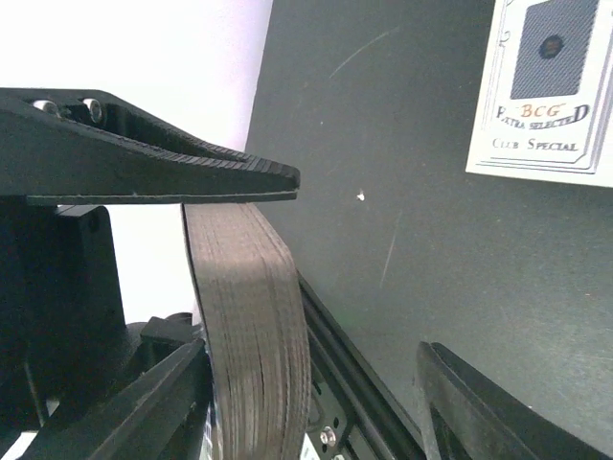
Could you estimate how far the white printed card @ (550, 86) is from the camera in inches? Number only.
6.2
Is it pixel (88, 130) or pixel (195, 96) that's farther from the camera?
pixel (195, 96)
Work out how far pixel (83, 387) is from the camera's viewpoint. (Unit: inches) Number only.
4.6
How much more depth does pixel (371, 195) have than pixel (155, 186) in inches? Number only.
7.8
Give the depth of pixel (157, 411) relative to the camera. (Unit: inches) Number only.
2.5
In this picture, how far from the camera is pixel (177, 388) in inches? Number only.
2.8
what's the real distance pixel (177, 388) to the white printed card @ (550, 86)
(Unit: inches) Number only.
7.1
